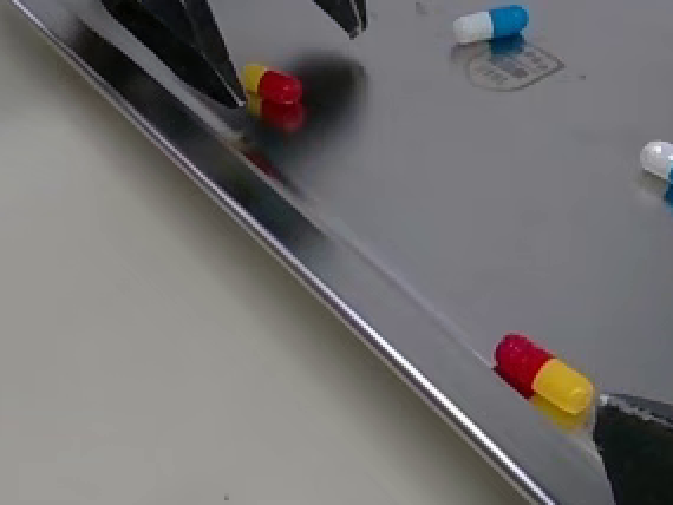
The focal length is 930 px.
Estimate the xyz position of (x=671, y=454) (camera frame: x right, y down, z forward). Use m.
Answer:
(0.032, 0.019, 0.091)

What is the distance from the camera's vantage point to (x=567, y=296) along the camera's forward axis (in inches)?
7.75

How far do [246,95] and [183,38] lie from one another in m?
0.024

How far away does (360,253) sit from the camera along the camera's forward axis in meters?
0.209

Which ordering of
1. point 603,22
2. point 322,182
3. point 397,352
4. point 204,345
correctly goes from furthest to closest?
point 603,22 → point 322,182 → point 204,345 → point 397,352

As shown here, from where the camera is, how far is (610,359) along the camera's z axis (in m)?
0.184

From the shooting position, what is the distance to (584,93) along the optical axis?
0.813ft

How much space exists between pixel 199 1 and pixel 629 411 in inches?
7.10

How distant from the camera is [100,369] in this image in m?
0.191

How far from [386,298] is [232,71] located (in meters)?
0.103

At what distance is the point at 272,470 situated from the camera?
169 millimetres

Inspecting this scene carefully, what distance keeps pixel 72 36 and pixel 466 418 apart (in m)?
0.156

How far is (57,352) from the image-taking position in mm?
195

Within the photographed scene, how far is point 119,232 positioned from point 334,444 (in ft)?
0.271

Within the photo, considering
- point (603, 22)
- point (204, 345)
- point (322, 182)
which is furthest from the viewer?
point (603, 22)

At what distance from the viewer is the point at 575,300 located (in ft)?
0.643

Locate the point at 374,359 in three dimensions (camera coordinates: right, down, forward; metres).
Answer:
(0.007, 0.022, 0.188)

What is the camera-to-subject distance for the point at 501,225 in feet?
0.701

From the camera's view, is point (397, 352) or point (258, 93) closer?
point (397, 352)

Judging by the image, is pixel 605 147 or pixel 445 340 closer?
pixel 445 340

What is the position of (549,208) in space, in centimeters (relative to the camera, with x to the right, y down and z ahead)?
(4.7, -0.9, 21.7)
